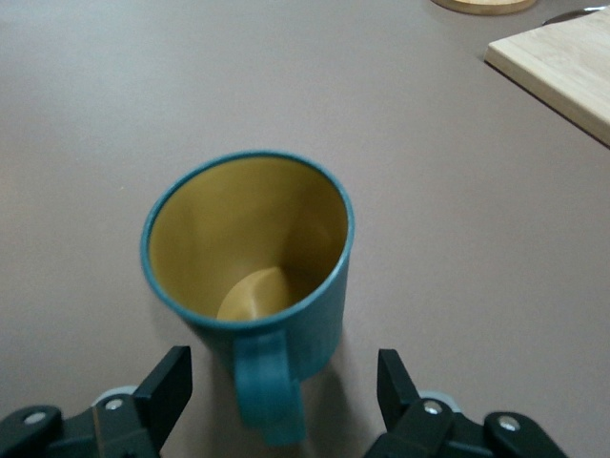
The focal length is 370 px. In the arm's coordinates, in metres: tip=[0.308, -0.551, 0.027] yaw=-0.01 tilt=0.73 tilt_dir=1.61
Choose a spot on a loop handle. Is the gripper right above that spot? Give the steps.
Loop handle: pixel (268, 393)
Spot straight below the gripper: (284, 372)
Offset right in the image ≈ 0.000 m
Offset up in the image ≈ -0.020 m
Image right, in the arm's axes = (cos(yaw), sin(yaw)) = (cos(-0.01), sin(-0.01)) = (1.000, -0.010)
Image up, in the arm's axes = (-sin(yaw), cos(yaw)) = (0.010, 1.000)
Move = offset right × image right + offset up × image up = 0.000 × (1.000, -0.010) + (-0.020) × (0.010, 1.000) = (0.000, -0.020) m
Goal = tip + move = (0.308, -0.551) + (0.000, -0.020) = (0.308, -0.571) m
Length of the move = √(0.000² + (-0.020)²) = 0.02000 m
Lined up (within 0.02 m)? 0.02000 ≥ 0.02, so no
